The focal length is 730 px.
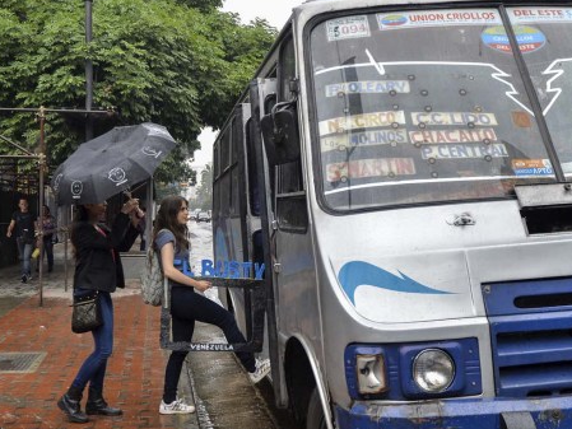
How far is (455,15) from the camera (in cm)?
410

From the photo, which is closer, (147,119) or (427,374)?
(427,374)

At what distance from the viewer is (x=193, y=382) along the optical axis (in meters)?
7.28

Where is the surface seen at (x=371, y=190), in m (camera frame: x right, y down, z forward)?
(0.41, -0.12, 3.54)

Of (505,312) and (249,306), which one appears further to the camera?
(249,306)

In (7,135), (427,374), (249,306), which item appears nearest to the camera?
(427,374)

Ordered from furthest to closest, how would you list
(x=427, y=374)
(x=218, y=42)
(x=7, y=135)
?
(x=218, y=42) → (x=7, y=135) → (x=427, y=374)

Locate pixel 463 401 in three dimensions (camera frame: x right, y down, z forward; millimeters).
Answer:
(729, 772, 3029)

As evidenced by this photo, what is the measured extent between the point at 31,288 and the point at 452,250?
12.5 meters

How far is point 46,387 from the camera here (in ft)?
21.1

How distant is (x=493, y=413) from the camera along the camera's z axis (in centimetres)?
298

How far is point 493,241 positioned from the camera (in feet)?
10.7

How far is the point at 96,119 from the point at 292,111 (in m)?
10.5

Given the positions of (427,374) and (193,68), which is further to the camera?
(193,68)

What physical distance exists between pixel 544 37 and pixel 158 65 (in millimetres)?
12480

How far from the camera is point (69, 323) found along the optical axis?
1002 cm

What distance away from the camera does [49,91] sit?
14.9 meters

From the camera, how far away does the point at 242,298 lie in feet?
22.2

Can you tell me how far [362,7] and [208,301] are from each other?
2494mm

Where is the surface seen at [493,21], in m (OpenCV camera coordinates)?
(1.14, -1.07, 4.11)

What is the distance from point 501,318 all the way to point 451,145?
0.96 meters

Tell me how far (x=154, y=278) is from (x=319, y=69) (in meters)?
2.31

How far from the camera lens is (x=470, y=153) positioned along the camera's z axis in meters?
3.65
